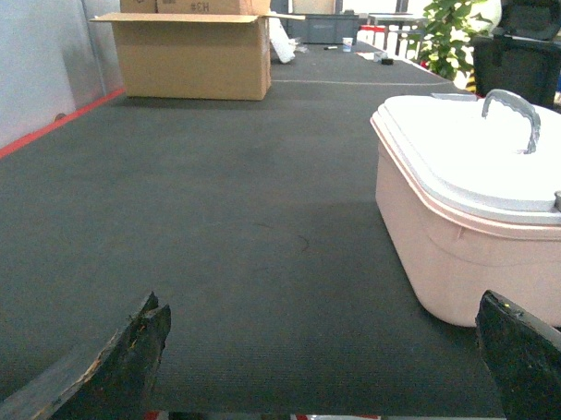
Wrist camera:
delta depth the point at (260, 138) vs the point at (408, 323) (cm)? about 51.1 cm
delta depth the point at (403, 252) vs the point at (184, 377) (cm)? about 9.7 cm
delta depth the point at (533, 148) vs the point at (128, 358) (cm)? about 27.5 cm
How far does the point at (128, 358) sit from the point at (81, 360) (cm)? about 1.1 cm
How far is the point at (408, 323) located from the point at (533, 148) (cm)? about 21.3 cm
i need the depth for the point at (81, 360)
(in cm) about 7.2 cm
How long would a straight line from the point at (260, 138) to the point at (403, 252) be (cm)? about 54.1 cm
